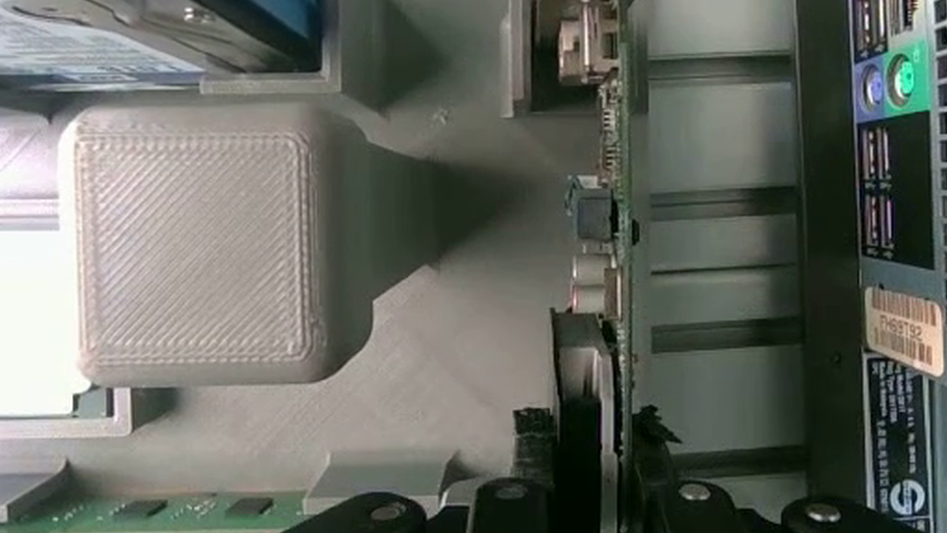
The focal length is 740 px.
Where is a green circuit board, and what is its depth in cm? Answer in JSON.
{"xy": [66, 517], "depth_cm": 19.3}
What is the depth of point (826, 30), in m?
0.20
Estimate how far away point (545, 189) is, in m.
0.22
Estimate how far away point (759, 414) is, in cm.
22.3
